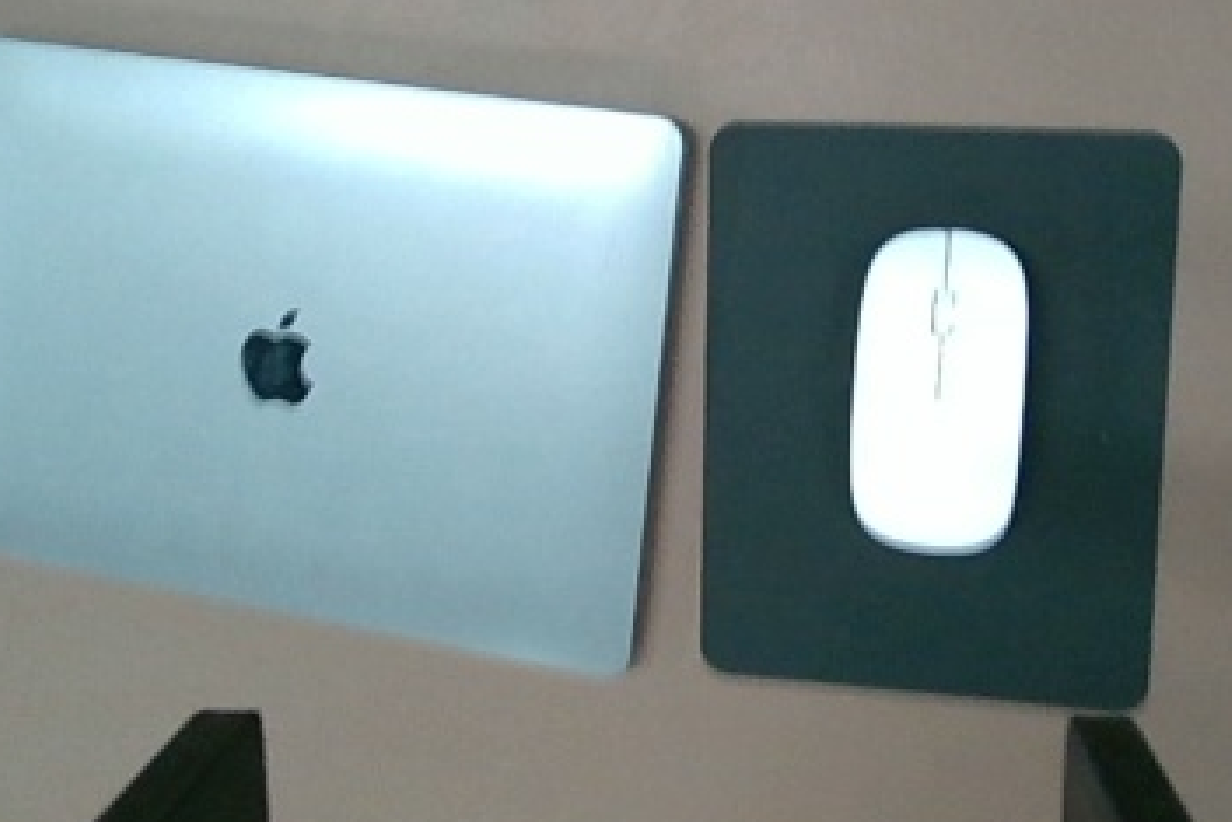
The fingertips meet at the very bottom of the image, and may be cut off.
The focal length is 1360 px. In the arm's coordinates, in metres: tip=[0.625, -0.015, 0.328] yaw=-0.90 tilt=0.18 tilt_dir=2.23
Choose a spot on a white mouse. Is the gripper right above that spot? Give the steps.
White mouse: pixel (939, 390)
Spot straight below the gripper: (885, 373)
Error right in the picture ≈ 0.019 m
Error up in the picture ≈ -0.005 m
Picture right, in the arm's axes = (cos(yaw), sin(yaw)) = (cos(-0.90), sin(-0.90)) = (0.622, -0.783)
Picture up, in the arm's axes = (-sin(yaw), cos(yaw)) = (0.783, 0.622)
Move = error right × picture right + error up × picture up = 0.019 × (0.622, -0.783) + (-0.005) × (0.783, 0.622) = (0.008, -0.018) m
New position = tip + move = (0.625, -0.015) + (0.008, -0.018) = (0.633, -0.033) m
Length of the move = √(0.008² + (-0.018)²) = 0.01970 m
Lined up (within 0.02 m)? 0.01970 < 0.02, so yes
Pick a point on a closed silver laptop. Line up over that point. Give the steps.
Closed silver laptop: pixel (288, 344)
Spot straight below the gripper: (885, 373)
Error right in the picture ≈ -0.229 m
Error up in the picture ≈ 0.007 m
Picture right, in the arm's axes = (cos(yaw), sin(yaw)) = (cos(-0.90), sin(-0.90)) = (0.622, -0.783)
Picture up, in the arm's axes = (-sin(yaw), cos(yaw)) = (0.783, 0.622)
Move = error right × picture right + error up × picture up = -0.229 × (0.622, -0.783) + 0.007 × (0.783, 0.622) = (-0.137, 0.184) m
New position = tip + move = (0.625, -0.015) + (-0.137, 0.184) = (0.488, 0.169) m
Length of the move = √((-0.137)² + 0.184²) = 0.229 m
Lined up before the move (within 0.02 m)? 0.229 ≥ 0.02, so no
